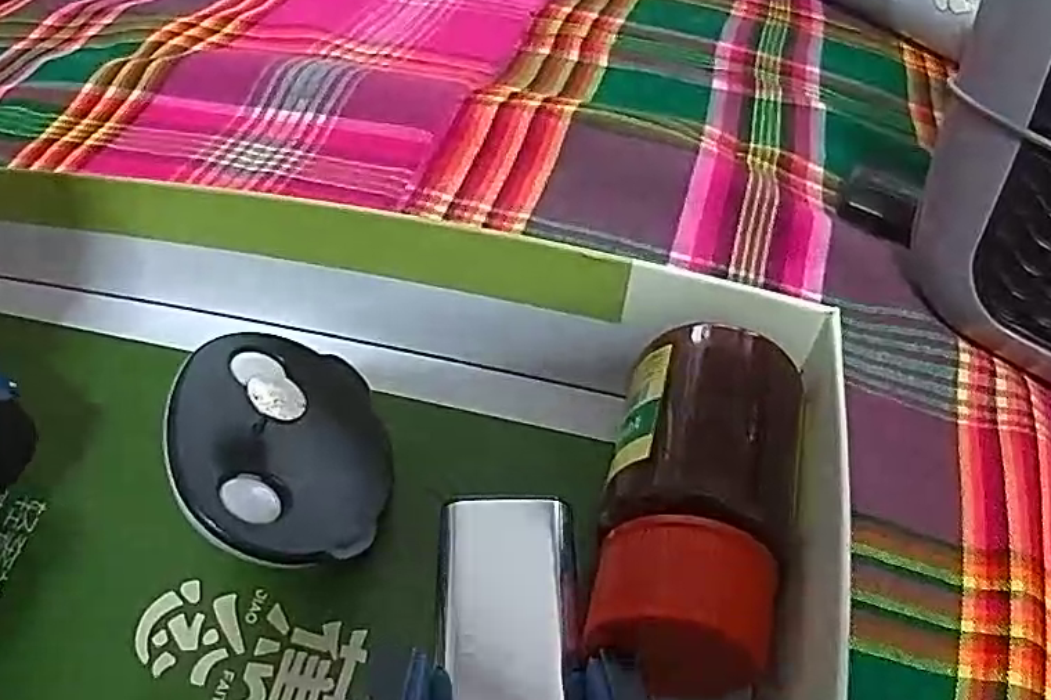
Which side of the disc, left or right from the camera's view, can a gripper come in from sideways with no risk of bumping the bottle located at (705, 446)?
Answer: left
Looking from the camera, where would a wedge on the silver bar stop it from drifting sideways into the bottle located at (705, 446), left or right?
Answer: right
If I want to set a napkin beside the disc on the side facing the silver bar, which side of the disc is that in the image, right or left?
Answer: right
